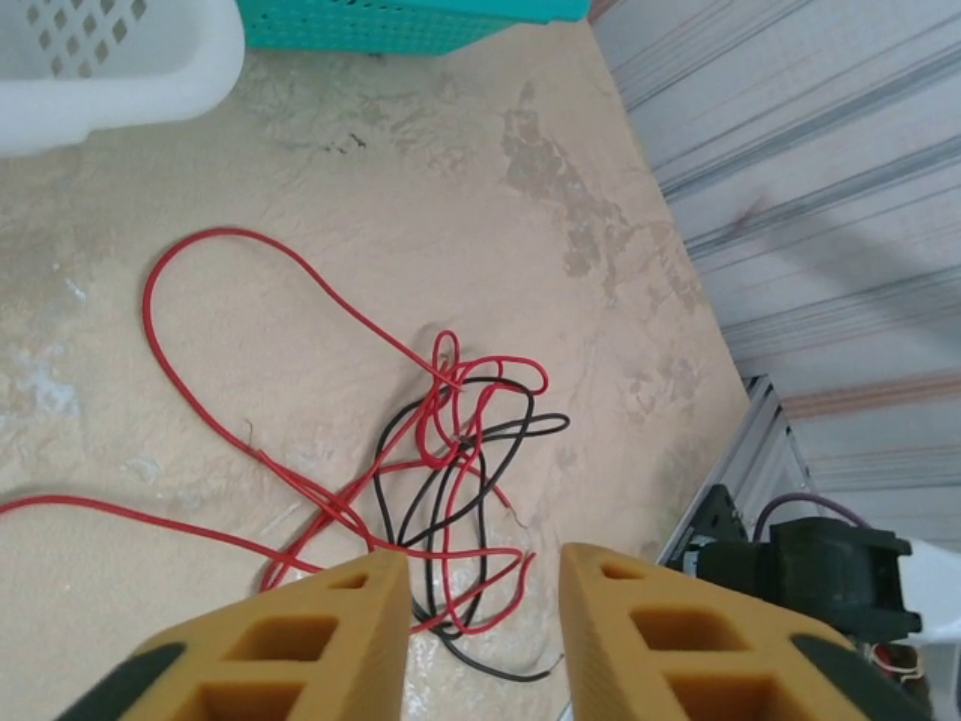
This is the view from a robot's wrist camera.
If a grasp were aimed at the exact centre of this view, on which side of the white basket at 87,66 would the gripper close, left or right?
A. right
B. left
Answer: A
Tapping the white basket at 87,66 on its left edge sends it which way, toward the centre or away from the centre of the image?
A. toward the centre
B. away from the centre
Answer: A
